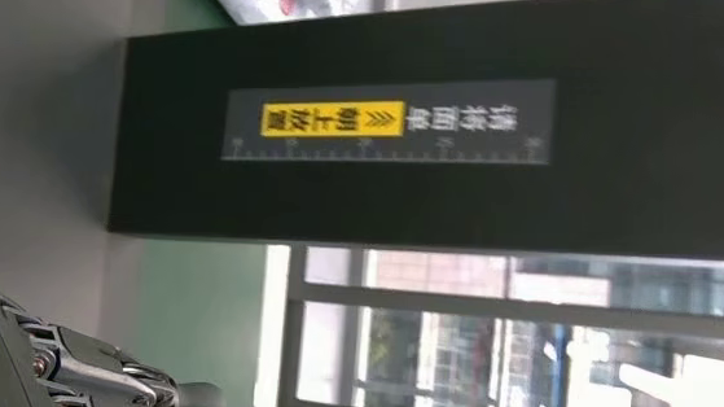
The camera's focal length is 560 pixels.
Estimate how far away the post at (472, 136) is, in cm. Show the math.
Actual span: about 14.5 cm
Endpoints: (472, 5), (472, 249)
Span in pixels = 249 - 5 = 244 px
Distance from the camera = focal length * actual span / span in pixels = 560 * 14.5 / 244 = 33.3 cm
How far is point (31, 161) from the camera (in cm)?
34.6
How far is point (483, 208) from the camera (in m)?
0.318
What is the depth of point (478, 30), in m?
0.325
